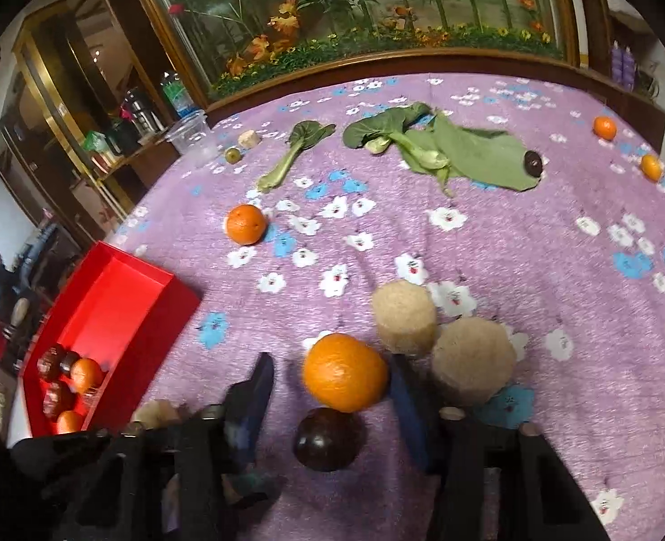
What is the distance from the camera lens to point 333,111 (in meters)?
0.379

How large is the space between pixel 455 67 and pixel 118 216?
2.338m

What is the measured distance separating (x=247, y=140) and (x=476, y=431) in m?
0.420

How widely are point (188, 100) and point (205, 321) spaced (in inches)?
57.34

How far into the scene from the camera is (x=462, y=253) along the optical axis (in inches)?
6.02

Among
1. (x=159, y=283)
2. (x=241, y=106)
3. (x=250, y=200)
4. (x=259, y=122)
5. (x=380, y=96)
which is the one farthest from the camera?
(x=241, y=106)

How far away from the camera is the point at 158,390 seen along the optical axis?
0.495 ft

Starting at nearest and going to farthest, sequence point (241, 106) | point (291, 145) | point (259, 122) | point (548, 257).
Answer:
1. point (548, 257)
2. point (291, 145)
3. point (259, 122)
4. point (241, 106)

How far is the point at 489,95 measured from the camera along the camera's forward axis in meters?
0.311

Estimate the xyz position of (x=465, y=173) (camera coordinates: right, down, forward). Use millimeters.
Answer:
(107, -79, 195)

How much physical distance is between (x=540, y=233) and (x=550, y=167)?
0.334 feet

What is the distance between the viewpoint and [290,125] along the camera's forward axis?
1.287 feet

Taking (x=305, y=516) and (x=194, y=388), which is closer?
(x=305, y=516)

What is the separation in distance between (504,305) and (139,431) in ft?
0.545

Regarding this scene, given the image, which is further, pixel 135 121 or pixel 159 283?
pixel 135 121

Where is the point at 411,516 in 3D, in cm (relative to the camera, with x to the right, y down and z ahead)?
(3.3, 10.0, 7.6)

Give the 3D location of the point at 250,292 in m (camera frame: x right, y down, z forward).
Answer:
(-0.055, 0.014, 0.182)

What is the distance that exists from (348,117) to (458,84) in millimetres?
220

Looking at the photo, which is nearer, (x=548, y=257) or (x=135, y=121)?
(x=548, y=257)

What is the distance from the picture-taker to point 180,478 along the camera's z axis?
0.044 m

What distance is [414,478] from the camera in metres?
0.087

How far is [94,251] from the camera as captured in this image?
0.870 ft

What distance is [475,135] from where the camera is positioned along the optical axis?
9.10 inches
